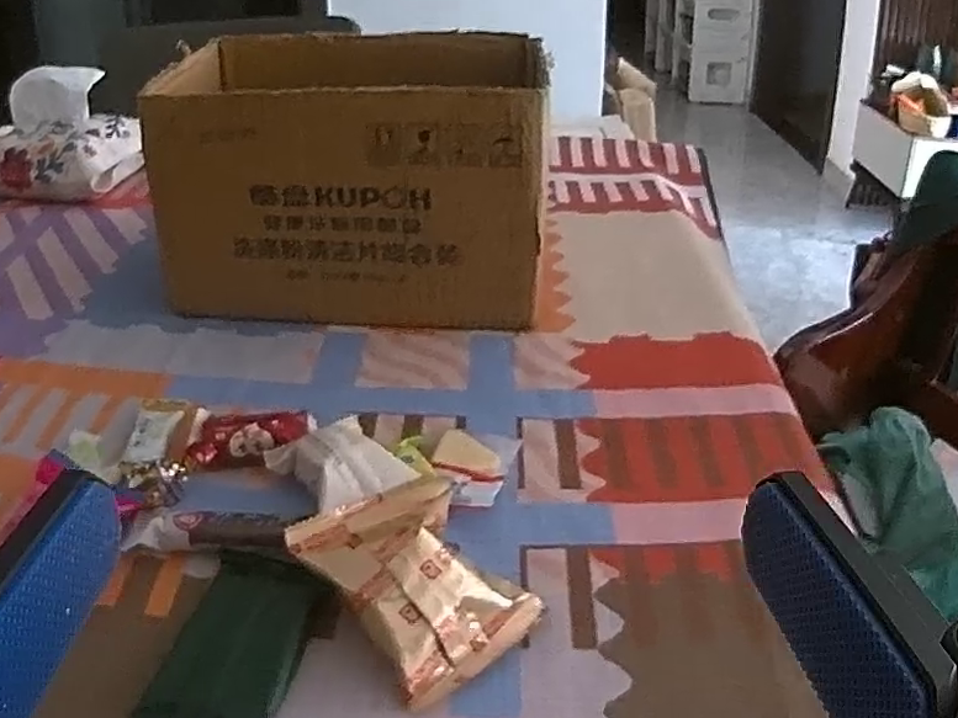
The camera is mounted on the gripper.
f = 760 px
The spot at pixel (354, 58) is 0.133 meters above the table.
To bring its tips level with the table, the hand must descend 0.159 meters.
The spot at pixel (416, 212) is 0.078 meters above the table.
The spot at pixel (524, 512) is 0.000 meters above the table.
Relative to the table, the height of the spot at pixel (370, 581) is 0.032 meters.
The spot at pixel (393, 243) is 0.058 meters above the table.
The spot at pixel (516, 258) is 0.050 meters above the table.
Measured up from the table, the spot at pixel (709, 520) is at 0.000 meters.
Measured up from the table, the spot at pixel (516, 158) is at 0.111 meters.
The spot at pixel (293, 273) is 0.035 meters above the table.
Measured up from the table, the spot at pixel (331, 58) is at 0.134 meters.
